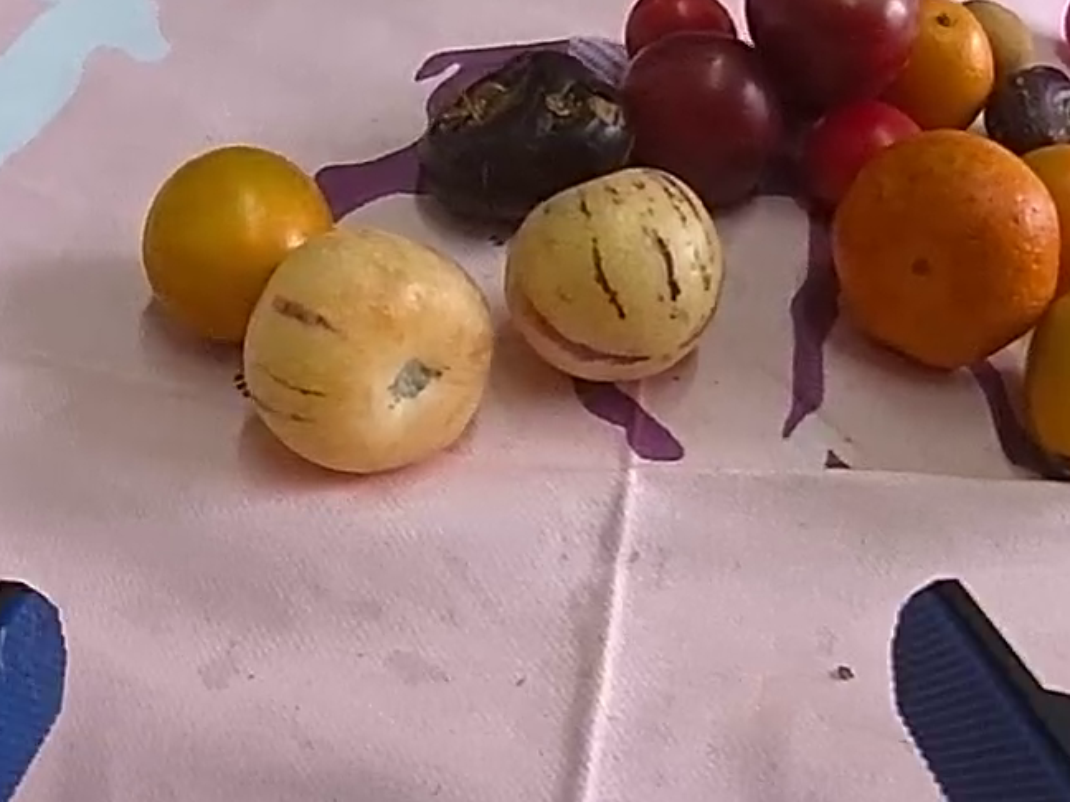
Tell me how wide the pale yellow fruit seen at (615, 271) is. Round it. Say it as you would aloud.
Four centimetres
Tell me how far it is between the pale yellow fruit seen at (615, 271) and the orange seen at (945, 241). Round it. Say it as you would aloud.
Six centimetres
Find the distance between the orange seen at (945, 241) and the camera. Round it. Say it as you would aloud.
Seventeen centimetres
